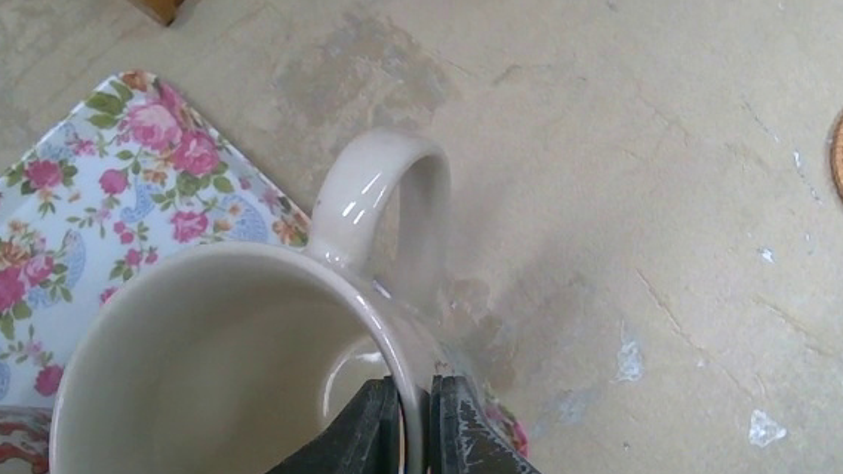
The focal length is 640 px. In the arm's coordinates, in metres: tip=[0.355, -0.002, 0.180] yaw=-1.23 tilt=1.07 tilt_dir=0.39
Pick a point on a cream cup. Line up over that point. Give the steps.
Cream cup: pixel (215, 371)
Going straight down, the gripper lands at: (419, 393)
Offset right in the picture ≈ -0.062 m
Offset up in the picture ≈ 0.009 m
Picture right, in the arm's axes = (cos(yaw), sin(yaw)) = (cos(-1.23), sin(-1.23)) = (0.334, -0.942)
Picture up, in the arm's axes = (-sin(yaw), cos(yaw)) = (0.942, 0.334)
Move = offset right × picture right + offset up × picture up = -0.062 × (0.334, -0.942) + 0.009 × (0.942, 0.334) = (-0.012, 0.061) m
Target = tip + move = (0.355, -0.002) + (-0.012, 0.061) = (0.343, 0.059) m
Distance to move = √((-0.012)² + 0.061²) = 0.062 m
Lined up to begin with (within 0.02 m)? 0.062 ≥ 0.02, so no
